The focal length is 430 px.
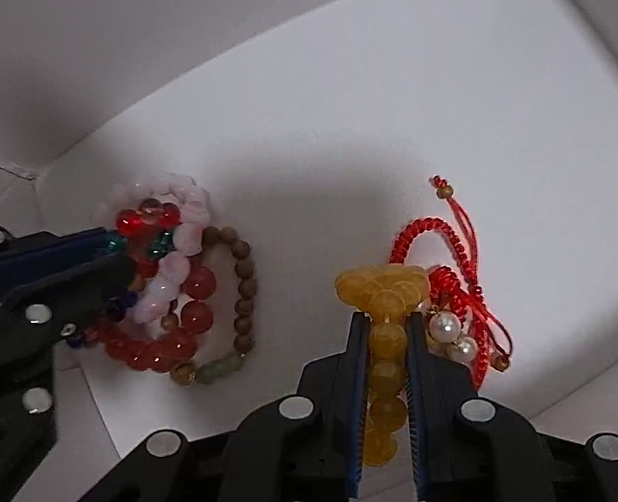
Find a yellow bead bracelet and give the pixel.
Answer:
(383,296)

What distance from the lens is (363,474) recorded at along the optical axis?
6.72 inches

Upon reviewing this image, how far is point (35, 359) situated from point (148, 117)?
0.147 m

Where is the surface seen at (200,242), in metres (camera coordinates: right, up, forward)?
(-0.045, 0.003, 0.173)

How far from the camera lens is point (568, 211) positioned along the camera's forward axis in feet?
0.539

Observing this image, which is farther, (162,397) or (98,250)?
(162,397)

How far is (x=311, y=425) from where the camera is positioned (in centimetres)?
7.4

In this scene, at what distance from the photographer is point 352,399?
0.082 m

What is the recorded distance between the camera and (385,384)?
0.108 metres

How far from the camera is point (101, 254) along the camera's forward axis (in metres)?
0.144

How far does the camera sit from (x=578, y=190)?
0.539ft

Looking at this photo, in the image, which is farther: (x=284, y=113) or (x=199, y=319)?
(x=284, y=113)

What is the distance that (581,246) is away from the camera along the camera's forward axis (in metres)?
0.162

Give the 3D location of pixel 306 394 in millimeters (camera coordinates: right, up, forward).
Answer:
(-1, -30, 88)

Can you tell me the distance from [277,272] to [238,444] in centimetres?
12.1

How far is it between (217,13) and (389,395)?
0.582ft

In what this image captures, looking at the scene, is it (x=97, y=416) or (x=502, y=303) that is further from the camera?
(x=97, y=416)

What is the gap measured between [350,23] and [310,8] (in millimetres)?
23
